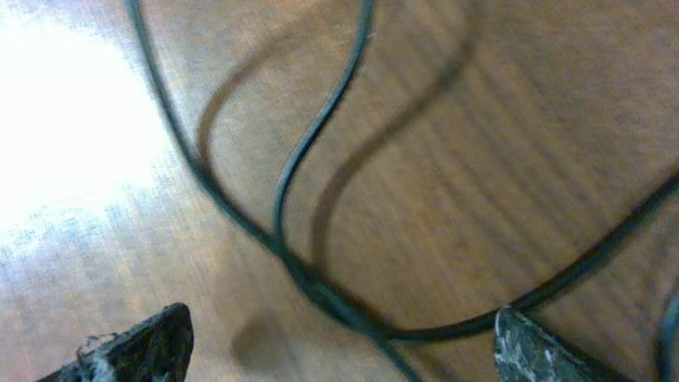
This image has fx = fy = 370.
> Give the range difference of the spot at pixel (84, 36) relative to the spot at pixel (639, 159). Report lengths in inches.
About 1.1 inches
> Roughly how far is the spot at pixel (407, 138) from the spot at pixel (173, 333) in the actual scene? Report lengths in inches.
About 3.1 inches
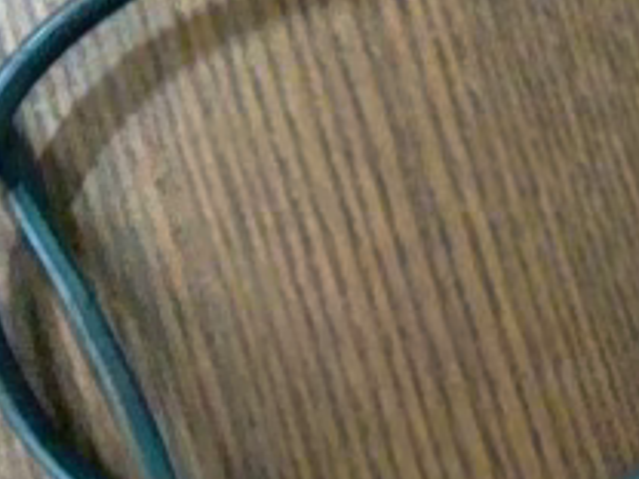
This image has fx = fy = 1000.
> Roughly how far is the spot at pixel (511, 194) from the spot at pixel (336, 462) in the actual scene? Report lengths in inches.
About 1.3 inches
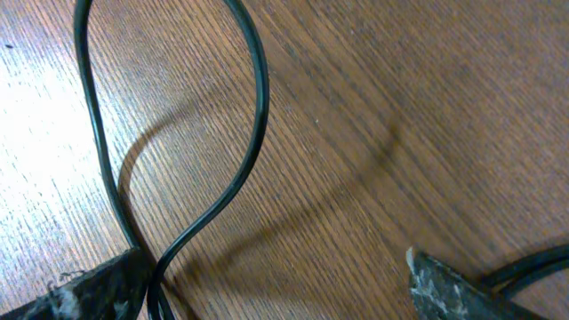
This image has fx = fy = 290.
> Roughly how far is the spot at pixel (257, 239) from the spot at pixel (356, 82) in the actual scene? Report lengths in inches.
About 2.8 inches
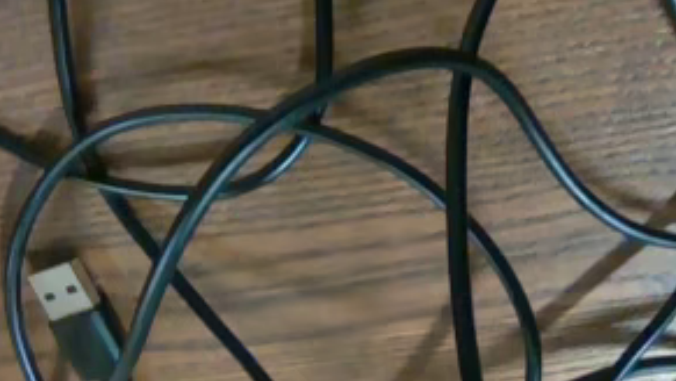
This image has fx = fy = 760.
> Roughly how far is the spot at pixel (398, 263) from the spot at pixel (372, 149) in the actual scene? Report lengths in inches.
About 1.1 inches
